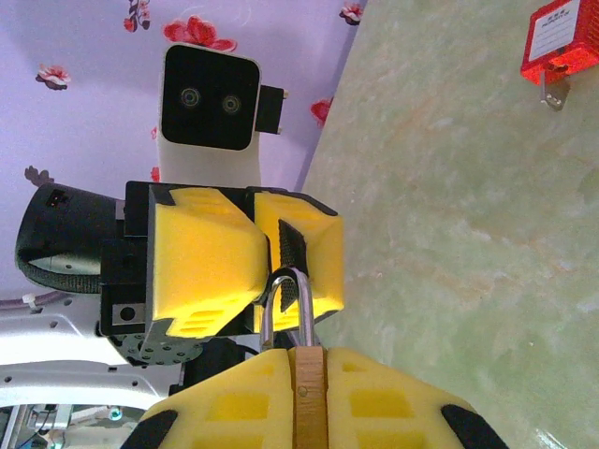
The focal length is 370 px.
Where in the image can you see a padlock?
(309, 398)

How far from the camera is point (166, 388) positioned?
0.368m

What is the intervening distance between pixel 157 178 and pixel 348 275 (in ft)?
1.330

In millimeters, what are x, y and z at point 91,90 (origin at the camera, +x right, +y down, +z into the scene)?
(-338, -216, 578)

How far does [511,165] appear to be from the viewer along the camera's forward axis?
25.2cm

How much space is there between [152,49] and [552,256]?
2.029ft

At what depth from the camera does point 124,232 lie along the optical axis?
0.532 ft

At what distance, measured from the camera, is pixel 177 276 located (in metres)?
0.100

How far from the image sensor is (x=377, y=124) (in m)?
0.441

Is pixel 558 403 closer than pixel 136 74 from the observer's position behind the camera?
Yes

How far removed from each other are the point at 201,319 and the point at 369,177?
1.137 feet

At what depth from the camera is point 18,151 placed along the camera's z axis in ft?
1.890

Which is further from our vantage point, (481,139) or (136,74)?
(136,74)

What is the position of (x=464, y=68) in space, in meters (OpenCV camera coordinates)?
(0.144, -0.139, 0.321)

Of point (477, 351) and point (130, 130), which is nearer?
point (477, 351)

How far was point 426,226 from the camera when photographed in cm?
31.6

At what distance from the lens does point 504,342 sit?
22.5cm

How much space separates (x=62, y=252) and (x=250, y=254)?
0.534 ft
